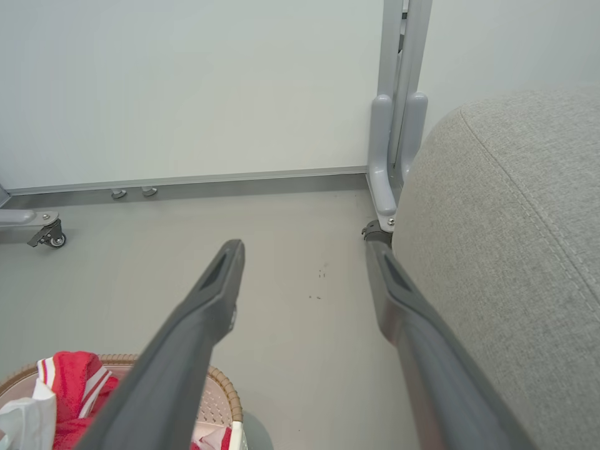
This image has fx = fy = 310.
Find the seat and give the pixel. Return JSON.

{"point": [569, 250]}

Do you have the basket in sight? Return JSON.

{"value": true}

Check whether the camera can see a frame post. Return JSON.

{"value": true}

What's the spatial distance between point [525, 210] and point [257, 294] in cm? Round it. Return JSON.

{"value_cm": 44}

